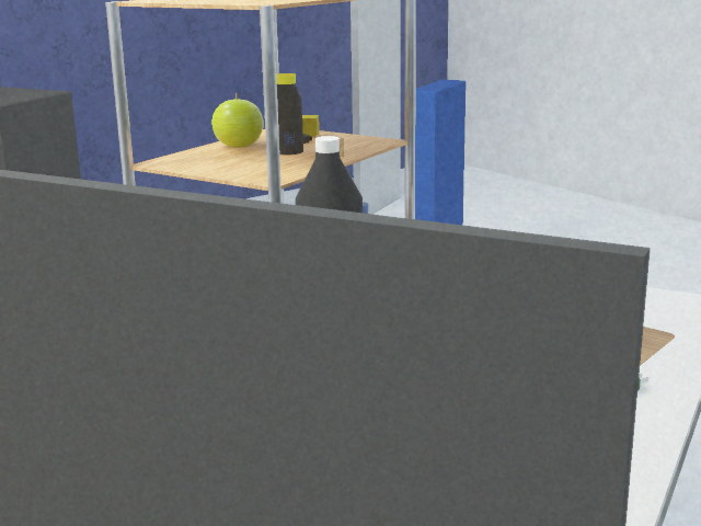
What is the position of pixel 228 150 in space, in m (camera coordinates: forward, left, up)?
(1.495, 0.193, 0.177)

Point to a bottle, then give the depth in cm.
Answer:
(289, 115), 143.7 cm

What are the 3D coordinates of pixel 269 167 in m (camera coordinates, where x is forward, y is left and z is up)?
(1.244, 0.106, 0.126)

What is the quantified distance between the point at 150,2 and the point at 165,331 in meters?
0.668

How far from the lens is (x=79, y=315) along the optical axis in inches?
32.71

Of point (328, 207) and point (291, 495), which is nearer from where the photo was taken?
point (291, 495)

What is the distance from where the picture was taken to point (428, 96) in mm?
2868

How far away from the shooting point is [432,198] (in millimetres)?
2963

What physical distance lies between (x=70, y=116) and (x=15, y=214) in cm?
183.4

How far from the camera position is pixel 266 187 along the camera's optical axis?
126.8 centimetres

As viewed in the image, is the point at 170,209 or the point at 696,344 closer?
the point at 170,209

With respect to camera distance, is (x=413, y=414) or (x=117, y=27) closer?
(x=413, y=414)

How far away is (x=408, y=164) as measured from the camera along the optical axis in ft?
5.090

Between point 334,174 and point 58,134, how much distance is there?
155.9cm

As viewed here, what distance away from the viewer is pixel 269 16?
1.183 metres

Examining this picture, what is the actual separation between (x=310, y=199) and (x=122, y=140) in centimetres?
35.4

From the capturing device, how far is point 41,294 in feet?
2.774

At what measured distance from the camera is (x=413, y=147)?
154.3 cm
